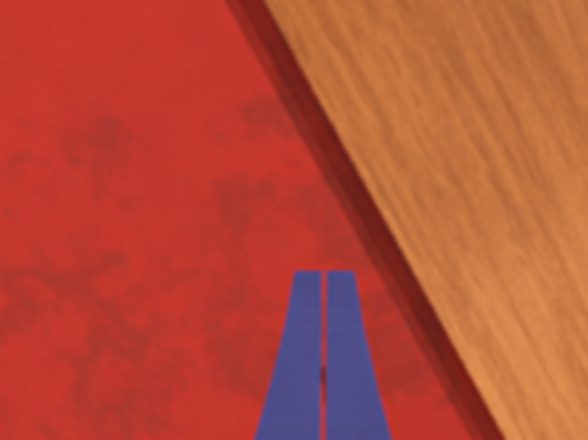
1. Does the spot at pixel (218, 129) or the spot at pixel (522, 48) sit farther from the camera? Answer in a sentence.
Of the two, the spot at pixel (218, 129) and the spot at pixel (522, 48), the farther is the spot at pixel (522, 48).
2. How much distance separates the camera from the spot at pixel (227, 279)? Round it. Answer in a sentence.
From where the picture was taken, the spot at pixel (227, 279) is about 16 cm away.
3. Tell me how far it is between the spot at pixel (218, 129) and the spot at pixel (307, 140). Round it. Answer in a sentence.
distance from the spot at pixel (218, 129) to the spot at pixel (307, 140) is roughly 2 cm
4. i need the depth for the spot at pixel (140, 135)
Round it. Answer in a sentence.
The image puts the spot at pixel (140, 135) at a depth of 15 cm.
5. Please verify whether the lens is less than 33 cm from the spot at pixel (307, 140).
Yes.
